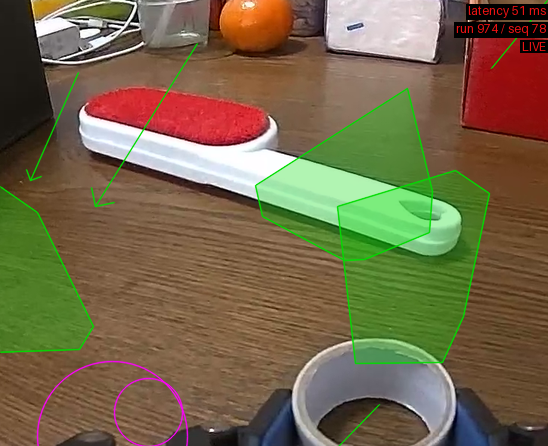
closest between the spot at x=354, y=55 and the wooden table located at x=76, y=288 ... the wooden table located at x=76, y=288
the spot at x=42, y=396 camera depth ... 18.6 centimetres
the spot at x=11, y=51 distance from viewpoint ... 34.5 centimetres
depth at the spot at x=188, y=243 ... 25.7 centimetres
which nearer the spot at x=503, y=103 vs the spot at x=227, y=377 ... the spot at x=227, y=377
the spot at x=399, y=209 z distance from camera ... 23.7 centimetres
